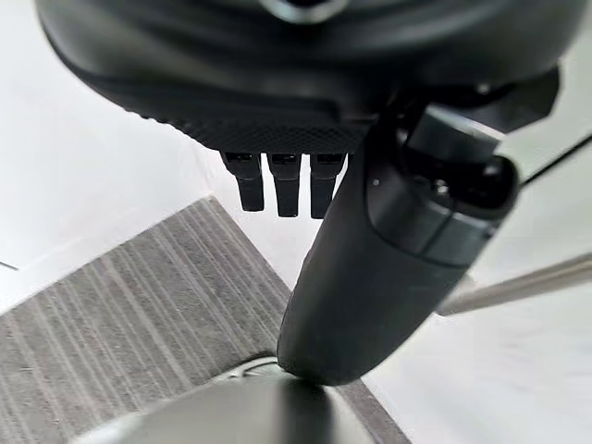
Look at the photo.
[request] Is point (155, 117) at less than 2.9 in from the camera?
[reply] yes
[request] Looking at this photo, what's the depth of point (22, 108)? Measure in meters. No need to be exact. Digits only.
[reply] 0.31
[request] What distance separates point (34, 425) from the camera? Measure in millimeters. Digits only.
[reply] 490
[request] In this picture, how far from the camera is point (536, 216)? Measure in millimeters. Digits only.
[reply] 110
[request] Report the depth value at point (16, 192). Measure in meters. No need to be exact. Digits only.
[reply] 0.37
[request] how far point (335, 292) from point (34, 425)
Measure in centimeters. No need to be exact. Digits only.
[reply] 75
